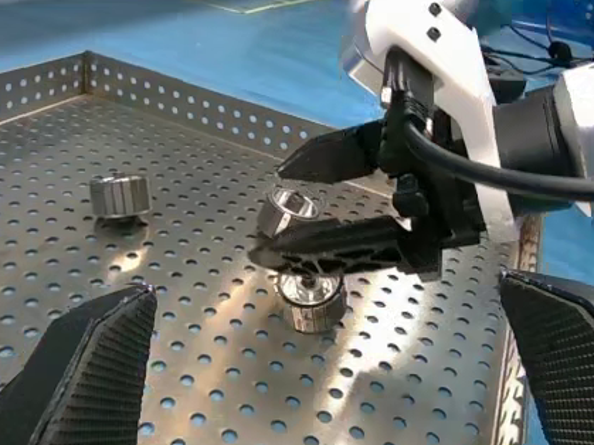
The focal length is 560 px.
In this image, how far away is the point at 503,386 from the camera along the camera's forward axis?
26.2 cm

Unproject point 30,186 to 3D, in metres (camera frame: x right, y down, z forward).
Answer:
(-0.169, -0.022, 0.345)

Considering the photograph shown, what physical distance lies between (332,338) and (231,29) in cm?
60.6

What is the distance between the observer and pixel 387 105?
187mm

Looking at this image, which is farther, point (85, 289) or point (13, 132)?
point (13, 132)

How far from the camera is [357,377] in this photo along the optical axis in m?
0.254

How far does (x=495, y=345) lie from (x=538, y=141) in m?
0.124

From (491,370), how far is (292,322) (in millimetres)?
99

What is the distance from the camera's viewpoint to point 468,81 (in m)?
0.194

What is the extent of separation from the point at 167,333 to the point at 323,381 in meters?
0.075

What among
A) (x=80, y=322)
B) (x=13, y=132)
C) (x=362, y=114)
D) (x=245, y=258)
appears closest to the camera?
(x=80, y=322)

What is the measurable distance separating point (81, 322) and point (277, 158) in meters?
0.362

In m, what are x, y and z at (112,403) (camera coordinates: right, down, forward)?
(-0.028, 0.027, 0.082)

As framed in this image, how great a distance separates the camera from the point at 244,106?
43.2 cm

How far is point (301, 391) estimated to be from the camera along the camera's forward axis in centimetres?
24.1

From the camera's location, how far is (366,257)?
0.250 metres

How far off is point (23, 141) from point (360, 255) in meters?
0.281

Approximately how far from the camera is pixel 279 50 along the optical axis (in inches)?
28.39

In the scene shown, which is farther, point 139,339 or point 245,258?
point 245,258

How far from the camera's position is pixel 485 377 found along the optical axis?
268 millimetres

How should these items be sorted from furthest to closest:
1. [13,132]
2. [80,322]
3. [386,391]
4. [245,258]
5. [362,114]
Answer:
[362,114], [13,132], [245,258], [386,391], [80,322]

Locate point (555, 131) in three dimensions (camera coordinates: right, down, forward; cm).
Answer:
(9.5, -3.3, 20.7)

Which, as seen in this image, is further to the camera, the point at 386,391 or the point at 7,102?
the point at 7,102
